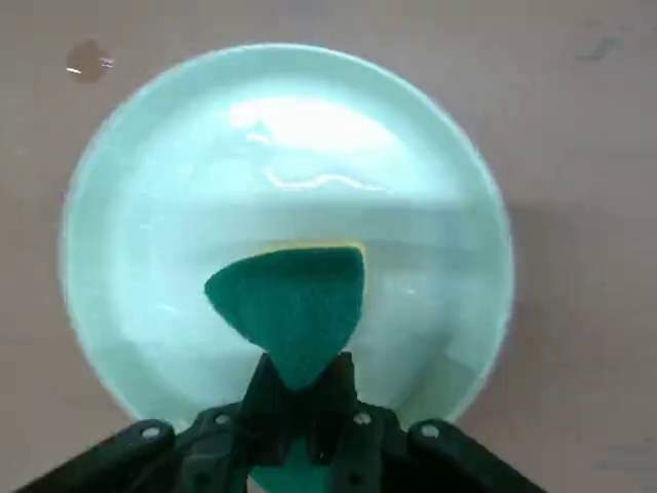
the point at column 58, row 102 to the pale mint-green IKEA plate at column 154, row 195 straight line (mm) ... 59
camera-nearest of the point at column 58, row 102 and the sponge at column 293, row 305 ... sponge at column 293, row 305
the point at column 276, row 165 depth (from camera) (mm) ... 165
